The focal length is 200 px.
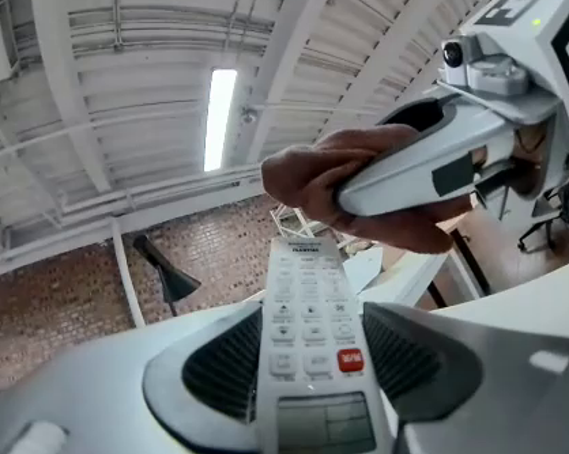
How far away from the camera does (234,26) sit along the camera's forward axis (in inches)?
51.27

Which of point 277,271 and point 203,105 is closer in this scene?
point 277,271

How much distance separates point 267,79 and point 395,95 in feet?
9.82

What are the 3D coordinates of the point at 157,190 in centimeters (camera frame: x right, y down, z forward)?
(-158.1, -41.4, 235.1)

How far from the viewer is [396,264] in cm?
90.6

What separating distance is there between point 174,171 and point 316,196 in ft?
10.12

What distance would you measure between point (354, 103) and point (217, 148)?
2252 mm

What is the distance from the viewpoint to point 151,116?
141.4 cm

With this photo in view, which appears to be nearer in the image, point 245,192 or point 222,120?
point 222,120

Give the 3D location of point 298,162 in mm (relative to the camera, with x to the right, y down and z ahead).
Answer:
(8, -38, 118)

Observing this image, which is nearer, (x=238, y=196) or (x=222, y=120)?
(x=222, y=120)

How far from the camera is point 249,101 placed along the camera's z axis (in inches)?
83.77

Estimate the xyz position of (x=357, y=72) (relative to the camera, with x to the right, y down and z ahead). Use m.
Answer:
(1.027, -2.245, 2.393)

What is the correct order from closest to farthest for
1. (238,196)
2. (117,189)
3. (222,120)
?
(222,120), (117,189), (238,196)

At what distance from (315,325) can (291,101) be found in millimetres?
2940

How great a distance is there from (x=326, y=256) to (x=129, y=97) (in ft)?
7.58

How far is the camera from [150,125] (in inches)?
73.12

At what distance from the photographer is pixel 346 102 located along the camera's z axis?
2803mm

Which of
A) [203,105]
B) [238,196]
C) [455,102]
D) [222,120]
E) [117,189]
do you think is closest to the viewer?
[455,102]

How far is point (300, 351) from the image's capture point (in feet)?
0.26

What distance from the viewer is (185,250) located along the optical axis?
2.55 meters

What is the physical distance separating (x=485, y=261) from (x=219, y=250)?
10.093 feet

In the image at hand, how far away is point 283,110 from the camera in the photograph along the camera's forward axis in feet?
8.42
